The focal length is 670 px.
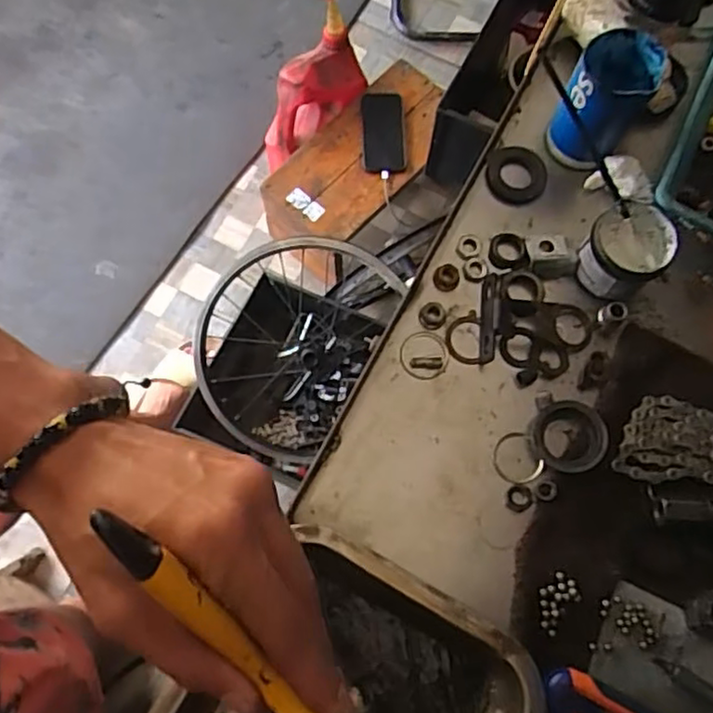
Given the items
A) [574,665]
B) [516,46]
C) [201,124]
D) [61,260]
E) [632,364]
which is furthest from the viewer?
[201,124]

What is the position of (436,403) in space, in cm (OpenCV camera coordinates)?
(5.5, 3.2, 46.2)

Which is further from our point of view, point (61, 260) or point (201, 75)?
point (201, 75)

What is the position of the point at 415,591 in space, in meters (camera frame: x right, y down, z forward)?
(0.034, 0.136, 0.390)

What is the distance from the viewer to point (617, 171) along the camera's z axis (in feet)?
1.629

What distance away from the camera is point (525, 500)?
440 millimetres

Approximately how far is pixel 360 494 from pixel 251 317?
0.705m

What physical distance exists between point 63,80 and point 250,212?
54.1 centimetres

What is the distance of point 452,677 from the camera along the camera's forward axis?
1.311 ft

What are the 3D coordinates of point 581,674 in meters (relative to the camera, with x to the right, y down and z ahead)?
(0.132, 0.186, 0.395)

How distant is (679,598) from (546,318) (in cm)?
19.8

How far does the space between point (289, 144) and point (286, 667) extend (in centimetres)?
119.9

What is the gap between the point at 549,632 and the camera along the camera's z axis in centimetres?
41.1

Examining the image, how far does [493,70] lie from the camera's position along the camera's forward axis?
78.7cm

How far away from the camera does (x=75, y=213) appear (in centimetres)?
145.3

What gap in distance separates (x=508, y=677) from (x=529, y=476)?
12.2 centimetres

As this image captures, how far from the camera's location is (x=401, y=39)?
1648mm

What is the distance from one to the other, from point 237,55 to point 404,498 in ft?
4.851

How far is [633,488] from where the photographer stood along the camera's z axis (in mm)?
439

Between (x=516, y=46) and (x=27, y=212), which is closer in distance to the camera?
(x=516, y=46)

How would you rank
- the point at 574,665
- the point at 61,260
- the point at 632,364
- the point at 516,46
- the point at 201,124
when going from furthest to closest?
the point at 201,124 > the point at 61,260 > the point at 516,46 > the point at 632,364 > the point at 574,665

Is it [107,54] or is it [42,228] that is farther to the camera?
[107,54]

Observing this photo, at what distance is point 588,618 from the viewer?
0.416 meters
